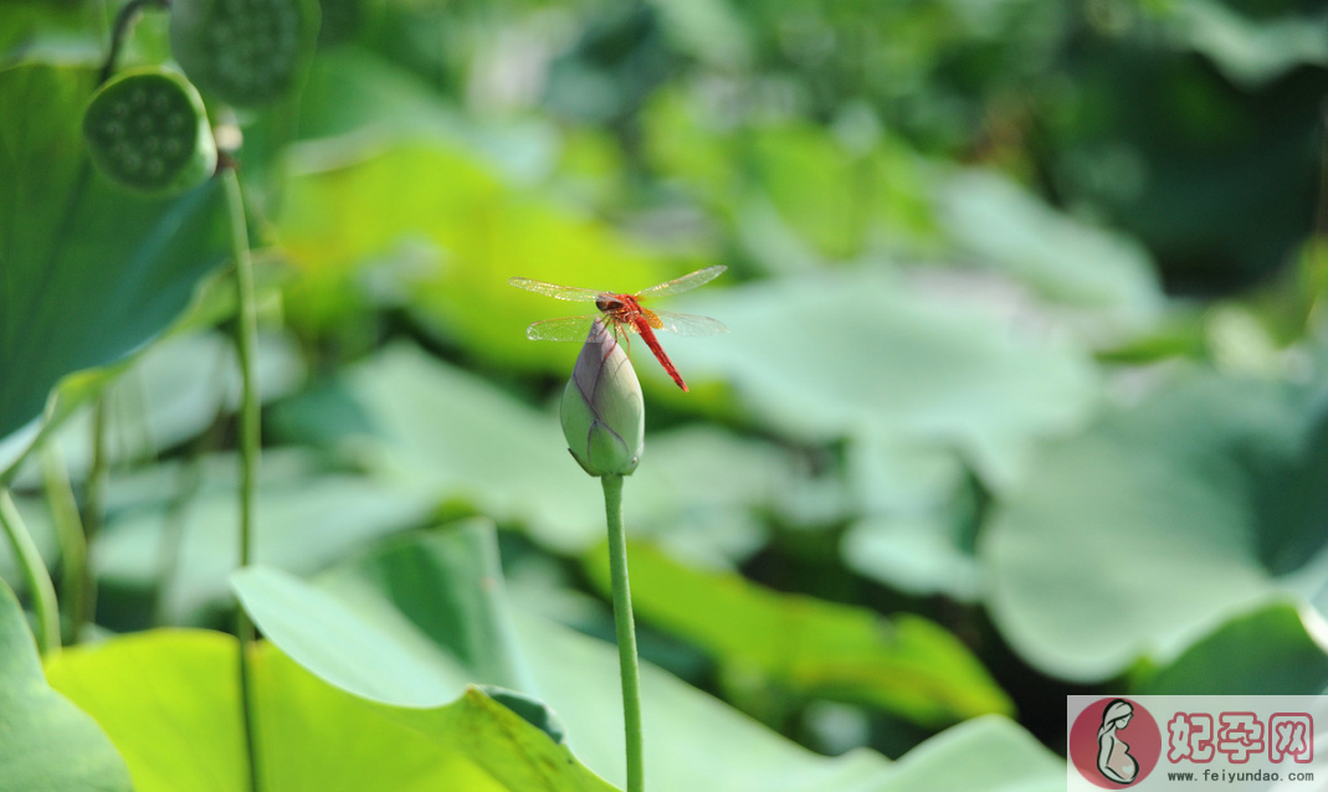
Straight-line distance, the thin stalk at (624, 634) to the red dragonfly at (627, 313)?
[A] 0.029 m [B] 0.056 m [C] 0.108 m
[C] 0.108 m

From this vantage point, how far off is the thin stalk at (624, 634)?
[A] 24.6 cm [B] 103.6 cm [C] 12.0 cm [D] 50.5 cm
[D] 50.5 cm

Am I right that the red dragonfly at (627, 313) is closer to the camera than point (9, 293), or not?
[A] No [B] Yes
[B] Yes

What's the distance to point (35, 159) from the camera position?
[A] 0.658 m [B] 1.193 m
[A] 0.658 m

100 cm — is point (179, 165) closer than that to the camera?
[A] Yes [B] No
[A] Yes

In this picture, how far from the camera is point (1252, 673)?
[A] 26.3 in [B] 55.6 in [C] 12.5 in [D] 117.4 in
[A] 26.3 in

